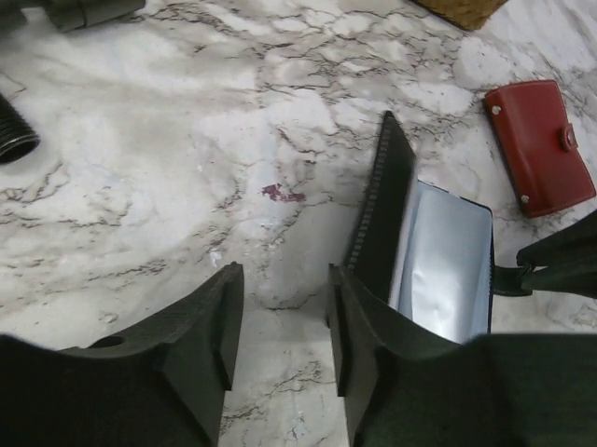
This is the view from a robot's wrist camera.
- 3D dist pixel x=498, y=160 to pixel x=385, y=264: 7.1 in
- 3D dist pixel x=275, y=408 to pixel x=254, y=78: 6.9 in
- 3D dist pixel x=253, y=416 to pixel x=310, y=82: 7.4 in
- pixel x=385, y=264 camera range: 6.9 in
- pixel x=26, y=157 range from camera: 5.9 in
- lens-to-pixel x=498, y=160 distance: 11.5 in
